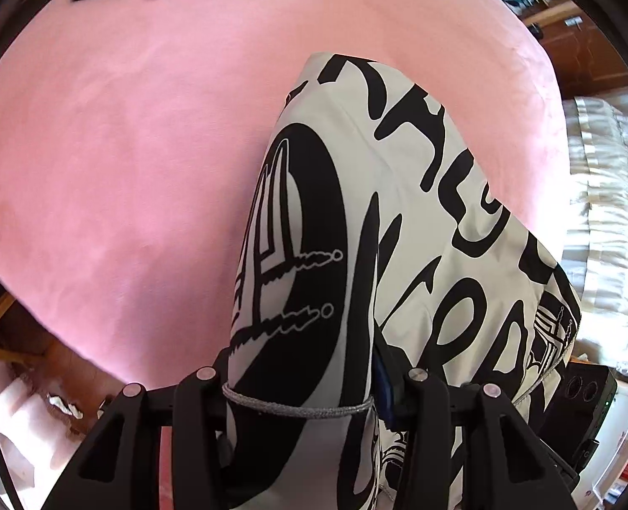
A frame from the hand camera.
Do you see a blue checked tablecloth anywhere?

No.

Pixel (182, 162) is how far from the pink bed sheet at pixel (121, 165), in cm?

~5.6 cm.

